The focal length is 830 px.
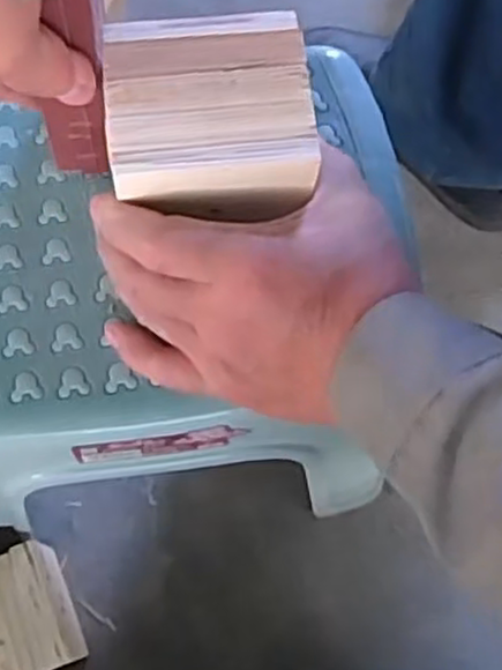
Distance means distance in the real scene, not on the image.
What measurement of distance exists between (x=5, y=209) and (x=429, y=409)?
25.4 centimetres

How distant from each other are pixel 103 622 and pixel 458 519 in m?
0.434

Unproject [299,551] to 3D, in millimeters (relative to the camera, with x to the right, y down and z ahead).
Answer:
(40, 185, 722)

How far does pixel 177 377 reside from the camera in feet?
1.321

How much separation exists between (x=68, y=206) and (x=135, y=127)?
0.104 m

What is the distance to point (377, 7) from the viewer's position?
2.740 ft

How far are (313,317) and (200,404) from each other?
0.092 m

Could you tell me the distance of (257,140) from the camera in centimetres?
36.1

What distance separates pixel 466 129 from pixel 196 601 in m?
0.434

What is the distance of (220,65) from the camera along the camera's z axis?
37.1 centimetres

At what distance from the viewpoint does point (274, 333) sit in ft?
1.191

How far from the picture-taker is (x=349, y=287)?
1.187ft

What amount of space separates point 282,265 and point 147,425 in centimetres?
12.1

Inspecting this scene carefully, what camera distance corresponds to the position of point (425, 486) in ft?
1.082

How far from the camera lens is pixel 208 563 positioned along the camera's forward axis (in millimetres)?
704

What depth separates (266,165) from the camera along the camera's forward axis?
360 millimetres

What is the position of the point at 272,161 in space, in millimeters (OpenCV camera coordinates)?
(8, -75, 359)

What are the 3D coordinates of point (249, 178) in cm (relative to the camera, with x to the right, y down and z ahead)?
(-0.1, -7.0, 37.0)
